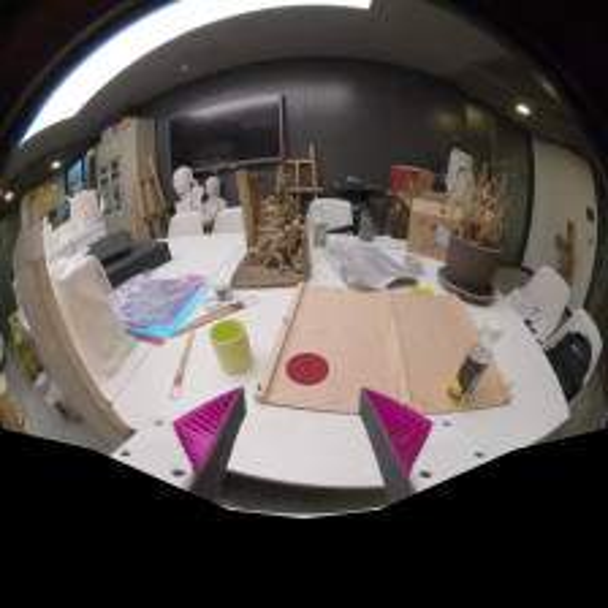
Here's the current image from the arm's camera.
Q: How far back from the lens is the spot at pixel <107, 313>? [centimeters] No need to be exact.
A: That's 44 cm.
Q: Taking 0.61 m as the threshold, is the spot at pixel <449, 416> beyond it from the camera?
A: No
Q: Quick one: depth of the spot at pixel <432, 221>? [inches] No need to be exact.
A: Looks like 37 in.
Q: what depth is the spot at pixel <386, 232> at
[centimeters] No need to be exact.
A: I'd estimate 233 cm.
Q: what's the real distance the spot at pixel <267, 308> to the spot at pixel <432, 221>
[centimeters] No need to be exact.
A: They're about 84 cm apart.
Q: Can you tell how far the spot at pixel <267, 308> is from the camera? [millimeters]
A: About 691 mm from the camera.
